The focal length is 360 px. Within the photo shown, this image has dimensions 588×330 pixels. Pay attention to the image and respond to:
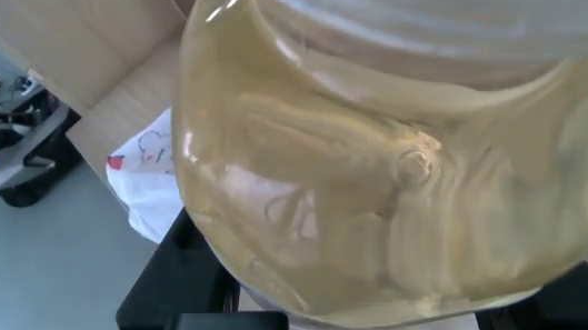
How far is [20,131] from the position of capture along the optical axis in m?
1.707

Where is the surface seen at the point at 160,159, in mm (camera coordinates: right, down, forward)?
(-180, -8, 503)

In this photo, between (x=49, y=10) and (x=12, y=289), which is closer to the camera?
(x=49, y=10)

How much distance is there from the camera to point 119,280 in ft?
4.369

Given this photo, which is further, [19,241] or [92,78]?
[19,241]

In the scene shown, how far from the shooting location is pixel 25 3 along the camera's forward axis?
0.606 metres

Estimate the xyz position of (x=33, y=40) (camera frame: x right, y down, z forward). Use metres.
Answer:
(-0.445, -0.214, 0.637)

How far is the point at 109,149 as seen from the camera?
0.643m

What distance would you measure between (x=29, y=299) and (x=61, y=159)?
61.0cm

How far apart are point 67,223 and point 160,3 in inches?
48.30

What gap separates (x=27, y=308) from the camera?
1.364 m

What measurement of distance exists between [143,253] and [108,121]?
80.4 centimetres

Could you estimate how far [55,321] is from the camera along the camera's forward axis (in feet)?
4.261

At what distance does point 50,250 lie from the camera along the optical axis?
59.18 inches

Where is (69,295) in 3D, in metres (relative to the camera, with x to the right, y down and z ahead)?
(-0.804, 0.466, 1.349)

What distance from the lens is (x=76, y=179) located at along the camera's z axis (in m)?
1.724

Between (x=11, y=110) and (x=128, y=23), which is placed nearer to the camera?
(x=128, y=23)

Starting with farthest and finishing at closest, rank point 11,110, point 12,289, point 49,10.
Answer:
point 11,110 → point 12,289 → point 49,10

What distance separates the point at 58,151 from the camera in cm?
166.8

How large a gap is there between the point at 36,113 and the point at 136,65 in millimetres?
1297

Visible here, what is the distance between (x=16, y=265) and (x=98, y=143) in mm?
1215

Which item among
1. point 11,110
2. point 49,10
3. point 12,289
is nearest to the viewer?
point 49,10

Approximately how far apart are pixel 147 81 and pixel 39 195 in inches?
52.97
